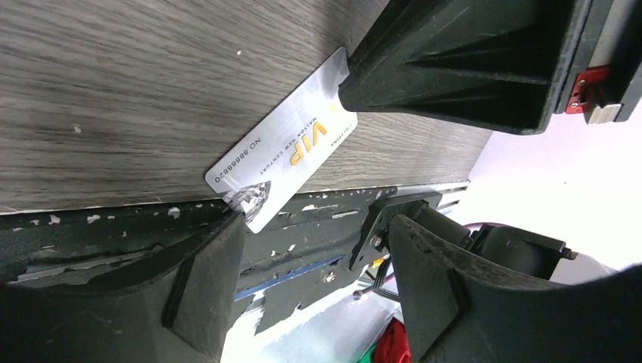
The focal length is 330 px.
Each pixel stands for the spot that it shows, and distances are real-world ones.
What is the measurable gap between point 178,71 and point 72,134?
0.108 ft

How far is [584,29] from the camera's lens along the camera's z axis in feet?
0.281

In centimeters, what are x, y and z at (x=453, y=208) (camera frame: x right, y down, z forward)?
(24.4, 4.6, 60.3)

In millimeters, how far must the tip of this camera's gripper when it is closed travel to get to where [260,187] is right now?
30

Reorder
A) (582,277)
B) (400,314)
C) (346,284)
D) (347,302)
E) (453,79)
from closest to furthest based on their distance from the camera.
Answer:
(453,79), (582,277), (346,284), (347,302), (400,314)

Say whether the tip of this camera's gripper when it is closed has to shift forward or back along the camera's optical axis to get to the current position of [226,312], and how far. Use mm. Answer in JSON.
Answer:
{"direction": "back", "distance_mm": 26}

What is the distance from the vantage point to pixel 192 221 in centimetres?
13.1

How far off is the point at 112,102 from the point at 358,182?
17.0 cm

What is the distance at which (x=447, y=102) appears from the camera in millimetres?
132

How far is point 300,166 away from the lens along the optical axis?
0.169m

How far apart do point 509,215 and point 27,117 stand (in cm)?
64.1

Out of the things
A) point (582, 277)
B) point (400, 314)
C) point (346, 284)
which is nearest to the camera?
point (582, 277)

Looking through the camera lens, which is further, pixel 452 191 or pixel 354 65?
pixel 452 191

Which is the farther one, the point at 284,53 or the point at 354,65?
the point at 354,65

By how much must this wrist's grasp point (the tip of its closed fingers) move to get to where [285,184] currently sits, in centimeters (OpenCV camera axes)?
(-1.6, -1.7, 1.7)

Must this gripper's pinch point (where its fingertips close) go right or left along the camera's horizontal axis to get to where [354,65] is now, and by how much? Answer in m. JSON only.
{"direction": "right", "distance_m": 0.018}

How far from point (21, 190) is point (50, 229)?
0.048 feet

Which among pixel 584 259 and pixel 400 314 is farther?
pixel 400 314

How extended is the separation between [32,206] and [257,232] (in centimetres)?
9.6

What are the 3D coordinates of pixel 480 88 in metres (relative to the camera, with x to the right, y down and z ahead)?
(0.060, -0.036, 0.123)

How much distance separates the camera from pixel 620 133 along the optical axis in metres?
0.475

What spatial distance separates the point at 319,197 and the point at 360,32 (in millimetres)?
95

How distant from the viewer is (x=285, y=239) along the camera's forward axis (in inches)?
7.64

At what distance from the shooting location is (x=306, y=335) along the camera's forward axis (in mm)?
304

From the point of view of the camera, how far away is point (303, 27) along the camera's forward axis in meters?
0.125

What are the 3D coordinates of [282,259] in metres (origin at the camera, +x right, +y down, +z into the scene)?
(-0.024, 0.047, 0.202)

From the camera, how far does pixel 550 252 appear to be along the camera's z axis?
0.871ft
